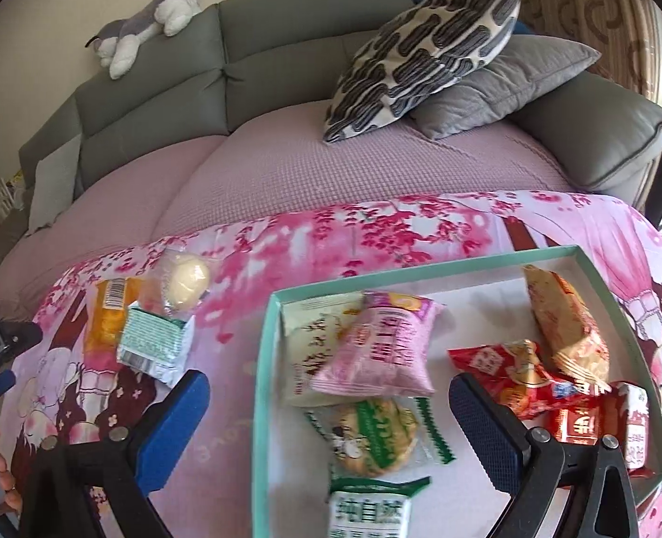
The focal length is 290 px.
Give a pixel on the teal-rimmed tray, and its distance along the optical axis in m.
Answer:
(262, 379), 0.182 m

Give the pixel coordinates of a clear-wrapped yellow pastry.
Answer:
(185, 275)

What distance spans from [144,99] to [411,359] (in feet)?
3.88

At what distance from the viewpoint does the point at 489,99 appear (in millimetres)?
357

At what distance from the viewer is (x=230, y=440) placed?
17.5cm

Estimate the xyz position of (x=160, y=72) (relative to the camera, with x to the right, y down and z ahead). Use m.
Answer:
(-0.600, -0.716, 0.720)

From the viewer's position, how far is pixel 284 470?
0.508 feet

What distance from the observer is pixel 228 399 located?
0.654 feet

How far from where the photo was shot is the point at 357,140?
43.4 cm

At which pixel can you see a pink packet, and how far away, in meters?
(380, 348), 0.150 meters

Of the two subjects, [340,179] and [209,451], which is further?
[340,179]

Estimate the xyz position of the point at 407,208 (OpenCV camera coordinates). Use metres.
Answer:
(0.085, -0.068, 0.311)

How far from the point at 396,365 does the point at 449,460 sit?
0.07 m

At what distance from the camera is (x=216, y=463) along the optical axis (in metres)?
0.16

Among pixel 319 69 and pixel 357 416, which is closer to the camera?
pixel 357 416

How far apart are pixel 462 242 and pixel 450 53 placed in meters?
0.29

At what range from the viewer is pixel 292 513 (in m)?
0.13

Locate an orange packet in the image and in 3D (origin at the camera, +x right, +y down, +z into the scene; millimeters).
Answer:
[107,320], at (-235, 50, 233)

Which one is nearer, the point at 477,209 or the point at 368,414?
the point at 368,414

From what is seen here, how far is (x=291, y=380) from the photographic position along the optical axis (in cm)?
18.7

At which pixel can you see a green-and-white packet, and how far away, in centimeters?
(154, 343), 20.7 centimeters

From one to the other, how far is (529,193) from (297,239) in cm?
30.1
